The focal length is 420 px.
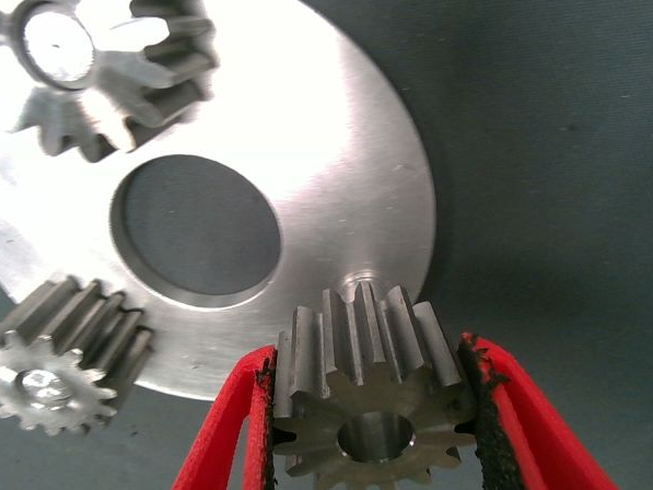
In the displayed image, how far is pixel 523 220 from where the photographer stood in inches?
4.85

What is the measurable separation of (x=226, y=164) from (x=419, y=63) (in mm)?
56

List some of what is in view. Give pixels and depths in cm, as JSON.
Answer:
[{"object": "smaller gear", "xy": [368, 405], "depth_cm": 8.1}]

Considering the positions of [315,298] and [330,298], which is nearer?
[330,298]

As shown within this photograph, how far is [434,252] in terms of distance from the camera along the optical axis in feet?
0.418

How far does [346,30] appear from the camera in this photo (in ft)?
0.329

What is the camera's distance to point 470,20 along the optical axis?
100 mm

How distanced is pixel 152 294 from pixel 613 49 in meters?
0.146

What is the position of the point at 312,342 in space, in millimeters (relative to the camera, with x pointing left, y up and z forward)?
(3, -21, 88)

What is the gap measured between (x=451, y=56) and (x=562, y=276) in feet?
0.255

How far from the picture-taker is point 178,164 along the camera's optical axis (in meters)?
0.118

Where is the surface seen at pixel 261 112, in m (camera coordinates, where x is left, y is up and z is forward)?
(0.016, 0.033, 0.105)

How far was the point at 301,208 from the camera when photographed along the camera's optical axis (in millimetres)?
117

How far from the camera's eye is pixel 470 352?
8.3 centimetres

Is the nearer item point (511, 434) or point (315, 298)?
point (511, 434)

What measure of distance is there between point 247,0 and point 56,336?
9.8 cm

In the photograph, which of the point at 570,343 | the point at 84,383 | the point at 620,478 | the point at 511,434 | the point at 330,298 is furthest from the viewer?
the point at 620,478

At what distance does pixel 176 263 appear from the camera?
0.441ft
